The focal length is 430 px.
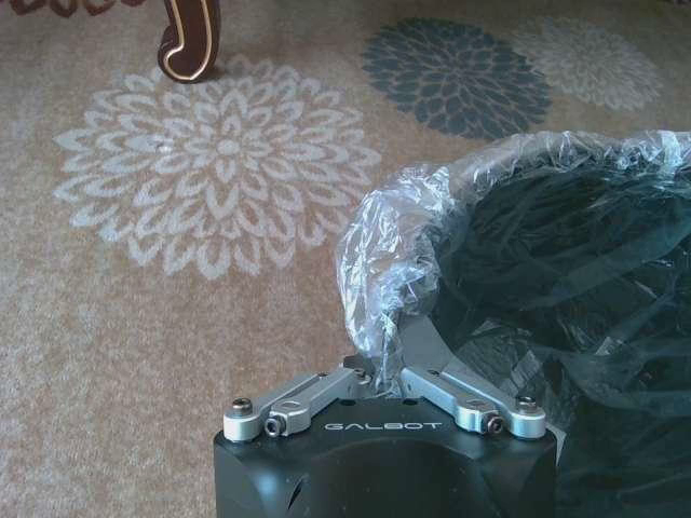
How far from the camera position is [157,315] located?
0.484 m

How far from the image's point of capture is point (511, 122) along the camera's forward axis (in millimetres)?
771

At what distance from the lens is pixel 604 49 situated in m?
0.965

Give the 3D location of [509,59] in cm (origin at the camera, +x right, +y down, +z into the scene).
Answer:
(33.7, -42.9, 88.0)

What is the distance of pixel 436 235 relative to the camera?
17.1cm

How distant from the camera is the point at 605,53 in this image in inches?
37.70

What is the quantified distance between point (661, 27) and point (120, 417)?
142.0 centimetres

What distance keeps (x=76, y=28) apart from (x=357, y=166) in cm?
54.7

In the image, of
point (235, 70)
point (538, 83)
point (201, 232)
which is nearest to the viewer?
point (201, 232)

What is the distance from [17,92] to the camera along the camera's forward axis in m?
0.625

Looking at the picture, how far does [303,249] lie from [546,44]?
78.4cm

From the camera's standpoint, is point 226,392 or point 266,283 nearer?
point 226,392

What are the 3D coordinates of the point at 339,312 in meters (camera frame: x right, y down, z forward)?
(-0.010, 0.058, 0.523)

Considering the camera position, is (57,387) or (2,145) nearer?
(57,387)

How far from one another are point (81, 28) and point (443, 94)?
642mm

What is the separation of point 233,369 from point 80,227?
10.67 inches

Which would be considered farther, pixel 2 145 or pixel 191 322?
pixel 2 145

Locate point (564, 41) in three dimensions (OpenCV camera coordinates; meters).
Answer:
(0.491, -0.508, 0.955)

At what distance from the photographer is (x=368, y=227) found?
0.589 feet

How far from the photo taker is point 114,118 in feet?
2.063

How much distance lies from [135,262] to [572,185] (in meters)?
0.480

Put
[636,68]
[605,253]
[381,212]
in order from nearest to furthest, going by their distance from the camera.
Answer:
[381,212] < [605,253] < [636,68]

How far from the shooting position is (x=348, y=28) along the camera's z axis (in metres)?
0.848
